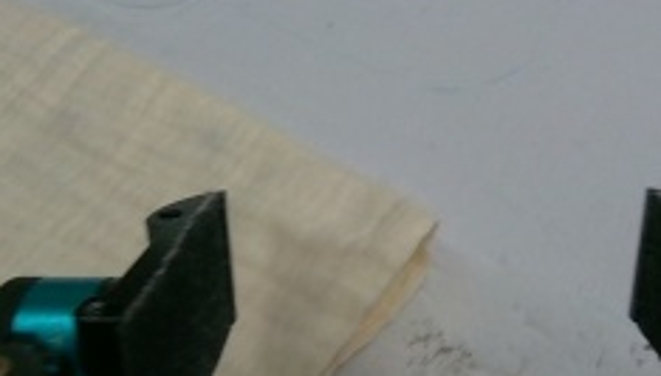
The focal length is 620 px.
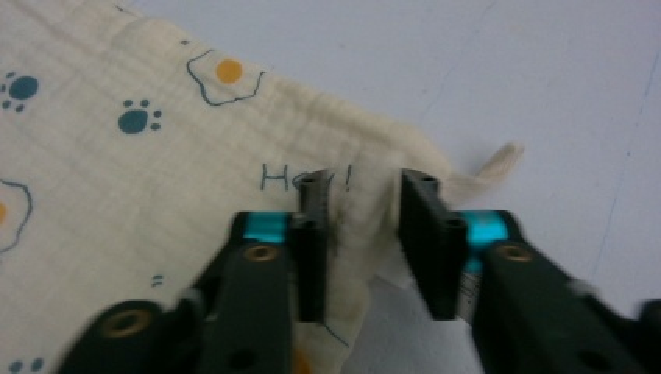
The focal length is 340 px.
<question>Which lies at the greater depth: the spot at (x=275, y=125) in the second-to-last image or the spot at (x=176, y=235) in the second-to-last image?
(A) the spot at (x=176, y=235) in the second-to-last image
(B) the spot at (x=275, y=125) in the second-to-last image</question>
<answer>B</answer>
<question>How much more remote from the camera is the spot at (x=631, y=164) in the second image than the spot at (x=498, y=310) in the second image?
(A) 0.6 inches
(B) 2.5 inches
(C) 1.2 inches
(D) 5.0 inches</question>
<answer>B</answer>
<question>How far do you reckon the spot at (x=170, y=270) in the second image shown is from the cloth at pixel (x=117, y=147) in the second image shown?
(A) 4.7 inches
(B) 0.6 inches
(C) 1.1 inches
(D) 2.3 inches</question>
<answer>D</answer>
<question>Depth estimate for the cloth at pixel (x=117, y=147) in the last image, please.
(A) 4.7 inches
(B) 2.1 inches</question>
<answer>A</answer>
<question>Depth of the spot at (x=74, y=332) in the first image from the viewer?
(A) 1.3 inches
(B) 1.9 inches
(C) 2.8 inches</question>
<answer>C</answer>
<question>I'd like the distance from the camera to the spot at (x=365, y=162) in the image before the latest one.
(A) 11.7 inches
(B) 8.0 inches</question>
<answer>B</answer>
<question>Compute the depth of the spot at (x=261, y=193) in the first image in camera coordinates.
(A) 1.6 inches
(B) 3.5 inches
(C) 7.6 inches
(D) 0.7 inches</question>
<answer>C</answer>
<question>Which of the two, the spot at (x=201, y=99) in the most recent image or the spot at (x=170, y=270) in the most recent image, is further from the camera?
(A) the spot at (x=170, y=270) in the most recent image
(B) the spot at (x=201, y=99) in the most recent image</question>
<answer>B</answer>
